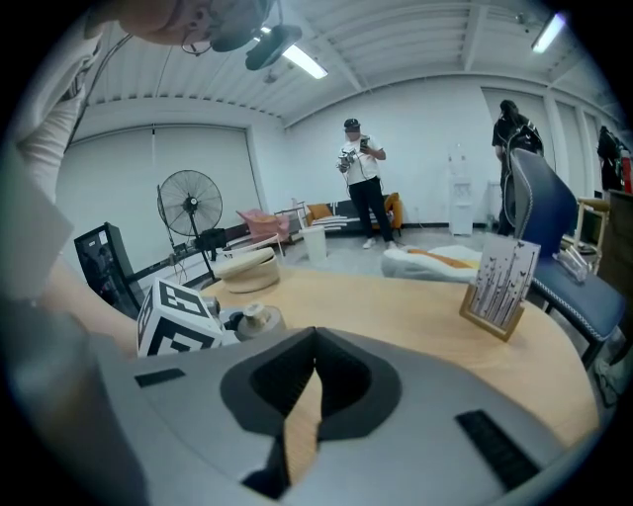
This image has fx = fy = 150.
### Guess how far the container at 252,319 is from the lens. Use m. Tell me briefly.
Its depth is about 0.20 m.

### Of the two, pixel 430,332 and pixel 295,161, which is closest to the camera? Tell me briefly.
I'd say pixel 430,332.

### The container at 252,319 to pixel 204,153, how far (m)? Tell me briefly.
It comes to 3.18 m.

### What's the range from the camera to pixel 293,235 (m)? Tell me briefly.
Looks like 3.14 m.

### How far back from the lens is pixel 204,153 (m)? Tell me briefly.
Somewhere near 1.94 m.

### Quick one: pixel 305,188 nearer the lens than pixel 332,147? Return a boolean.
false

